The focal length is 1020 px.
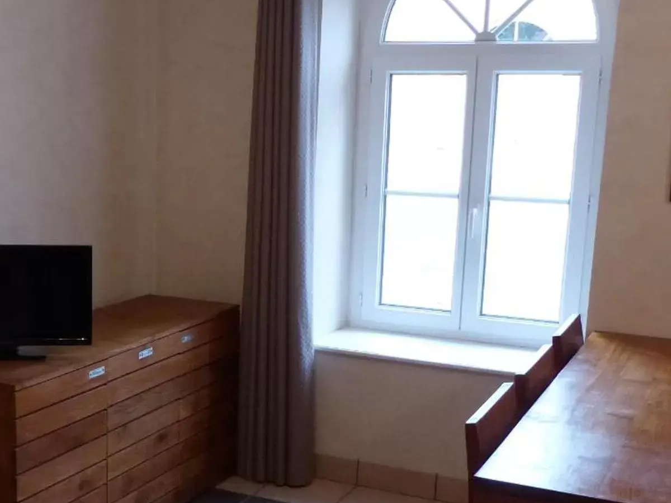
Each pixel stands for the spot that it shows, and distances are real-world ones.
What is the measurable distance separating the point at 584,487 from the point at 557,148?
2239mm

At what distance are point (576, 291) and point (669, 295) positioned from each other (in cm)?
57

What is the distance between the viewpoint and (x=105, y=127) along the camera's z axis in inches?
162

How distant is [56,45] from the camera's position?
149 inches

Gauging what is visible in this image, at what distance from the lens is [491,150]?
4.32 meters

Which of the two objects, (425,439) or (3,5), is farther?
(425,439)

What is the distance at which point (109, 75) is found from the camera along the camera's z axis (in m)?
4.12

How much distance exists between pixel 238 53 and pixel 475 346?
1.55m

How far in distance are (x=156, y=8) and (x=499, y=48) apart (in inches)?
55.8

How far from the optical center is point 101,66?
13.3 feet

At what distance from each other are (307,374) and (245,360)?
10.2 inches

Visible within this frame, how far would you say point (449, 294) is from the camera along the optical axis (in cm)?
446

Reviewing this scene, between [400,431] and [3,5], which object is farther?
[400,431]

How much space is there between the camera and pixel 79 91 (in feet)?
12.9

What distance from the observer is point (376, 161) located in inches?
177

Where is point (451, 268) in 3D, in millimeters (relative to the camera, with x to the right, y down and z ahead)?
(482, 78, 4438)

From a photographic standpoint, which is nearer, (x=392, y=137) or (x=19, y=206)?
(x=19, y=206)

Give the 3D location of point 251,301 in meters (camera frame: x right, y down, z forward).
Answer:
(-0.34, 0.20, 4.10)

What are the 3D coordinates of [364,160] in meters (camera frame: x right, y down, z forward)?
(0.12, -0.39, 4.51)

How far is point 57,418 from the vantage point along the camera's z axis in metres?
3.09

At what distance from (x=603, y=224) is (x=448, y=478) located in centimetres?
117
